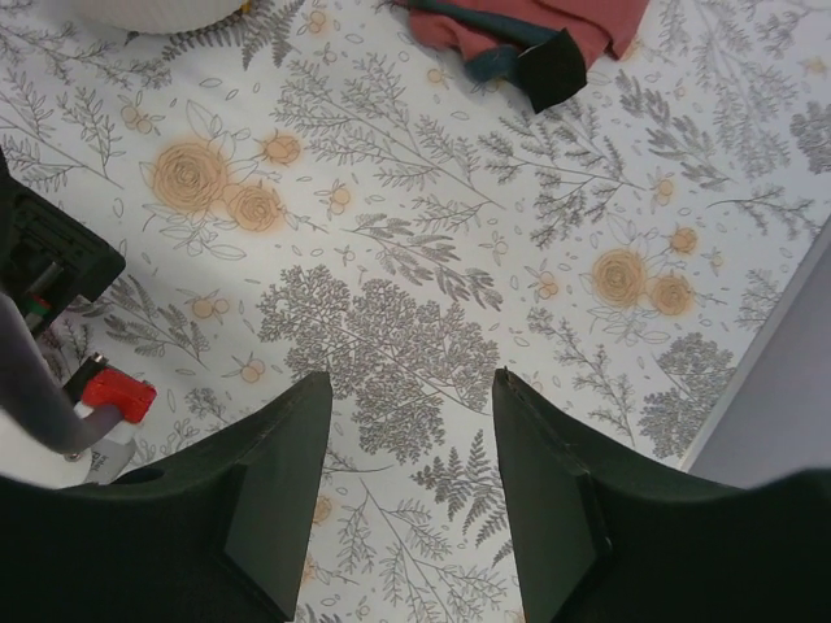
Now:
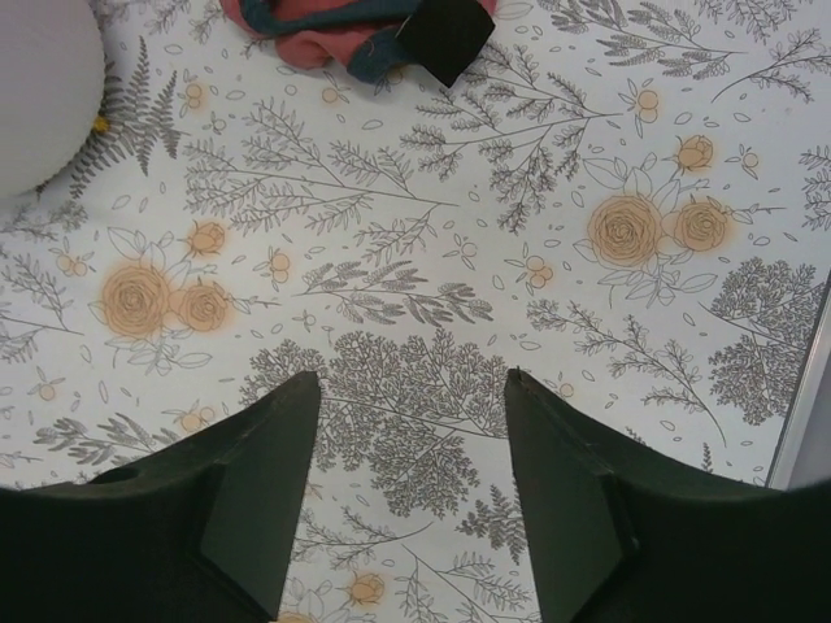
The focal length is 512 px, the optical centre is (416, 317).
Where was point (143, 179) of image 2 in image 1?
[240, 72]
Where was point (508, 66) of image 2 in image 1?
[578, 118]
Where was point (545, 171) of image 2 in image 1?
[578, 210]
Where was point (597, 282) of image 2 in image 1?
[587, 310]
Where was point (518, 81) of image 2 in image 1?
[582, 132]
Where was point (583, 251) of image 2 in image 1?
[585, 282]
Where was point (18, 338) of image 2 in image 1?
[50, 166]
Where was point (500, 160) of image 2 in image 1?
[548, 187]
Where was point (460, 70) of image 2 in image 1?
[548, 105]
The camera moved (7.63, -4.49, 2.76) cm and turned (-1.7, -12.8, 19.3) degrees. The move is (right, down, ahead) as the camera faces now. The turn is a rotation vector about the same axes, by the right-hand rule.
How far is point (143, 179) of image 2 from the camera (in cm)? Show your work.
Match in image 1: (240, 72)
Lens distortion: small
With the camera's turn undone = (240, 72) rotated by (1.7, 12.8, -19.3) degrees = (289, 120)
Disparity in x = 289 − 143 = 146 px
Pixels from centre = 289 − 416 = -127 px
Depth = (focal length × move right − pixels from centre × move ahead) ÷ disparity = (512 × 7.63 − (-127) × 2.76) ÷ 146 = (3906.56 − (-350.52)) ÷ 146 = 4257.08 ÷ 146 = 29.2 cm
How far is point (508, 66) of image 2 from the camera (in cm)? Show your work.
Match in image 1: (578, 118)
Lens distortion: small
With the camera's turn undone = (578, 118) rotated by (1.7, 12.8, -19.3) degrees = (627, 15)
Disparity in x = 627 − 508 = 119 px
Pixels from centre = 627 − 416 = 211 px
Depth = (focal length × move right − pixels from centre × move ahead) ÷ disparity = (512 × 7.63 − 211 × 2.76) ÷ 119 = (3906.56 − 582.36) ÷ 119 = 3324.2 ÷ 119 = 27.9 cm
